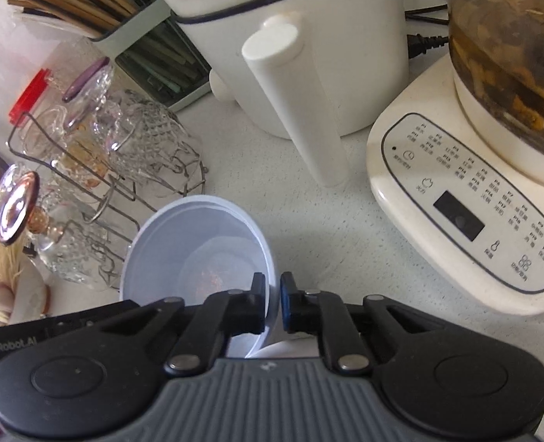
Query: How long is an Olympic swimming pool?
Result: 50 metres
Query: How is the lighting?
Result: The scene is evenly lit with soft light and only faint shadows.
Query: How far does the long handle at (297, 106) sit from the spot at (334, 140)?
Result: approx. 3.5 cm
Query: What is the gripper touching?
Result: Its fingers are at the rim of a pale lavender cup-like container.
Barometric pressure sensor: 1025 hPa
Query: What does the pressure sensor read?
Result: 1025 hPa
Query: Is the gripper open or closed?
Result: Nearly closed
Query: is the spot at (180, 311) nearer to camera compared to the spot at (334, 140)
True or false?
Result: true
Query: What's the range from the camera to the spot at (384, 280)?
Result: approx. 17.0 cm
